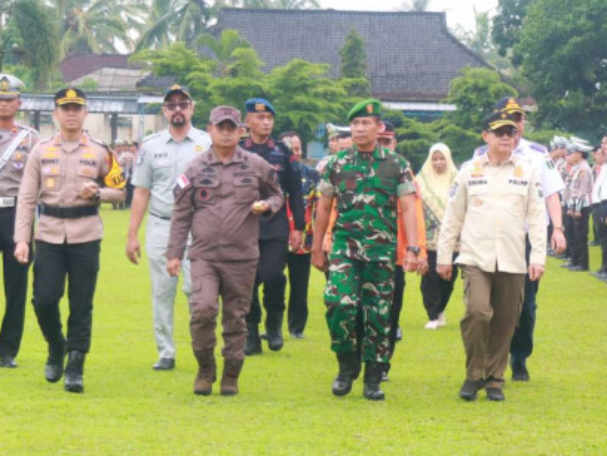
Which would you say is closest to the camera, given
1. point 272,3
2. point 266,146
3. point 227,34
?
point 266,146

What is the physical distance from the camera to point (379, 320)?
31.5 feet

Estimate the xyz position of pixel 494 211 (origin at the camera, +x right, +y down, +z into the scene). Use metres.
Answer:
(1.40, -0.12, 9.70)

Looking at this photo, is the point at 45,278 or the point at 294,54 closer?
the point at 45,278

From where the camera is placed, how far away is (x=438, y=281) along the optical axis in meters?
14.4

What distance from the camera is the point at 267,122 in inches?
461

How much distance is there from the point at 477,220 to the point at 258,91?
35747mm

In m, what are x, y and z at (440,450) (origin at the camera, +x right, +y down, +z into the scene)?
(0.80, 1.30, 7.78)

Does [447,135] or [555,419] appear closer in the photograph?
[555,419]

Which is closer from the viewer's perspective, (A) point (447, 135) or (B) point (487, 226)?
(B) point (487, 226)

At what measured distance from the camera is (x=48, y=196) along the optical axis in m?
9.80

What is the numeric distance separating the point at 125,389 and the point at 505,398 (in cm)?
278

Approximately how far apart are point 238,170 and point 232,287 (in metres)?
0.85

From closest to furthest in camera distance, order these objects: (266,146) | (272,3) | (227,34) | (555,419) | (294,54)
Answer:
(555,419), (266,146), (227,34), (294,54), (272,3)

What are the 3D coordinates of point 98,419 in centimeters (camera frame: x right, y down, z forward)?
(-129, 121, 854)

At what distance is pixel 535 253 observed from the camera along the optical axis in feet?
32.1

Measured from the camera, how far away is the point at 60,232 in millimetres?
9734

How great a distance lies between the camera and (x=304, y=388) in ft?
33.3

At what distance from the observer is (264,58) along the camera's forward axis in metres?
59.2

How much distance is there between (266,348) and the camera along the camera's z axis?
12726mm

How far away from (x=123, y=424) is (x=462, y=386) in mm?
2698

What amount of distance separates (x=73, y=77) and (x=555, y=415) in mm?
73404

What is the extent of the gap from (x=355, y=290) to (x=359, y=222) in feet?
1.62
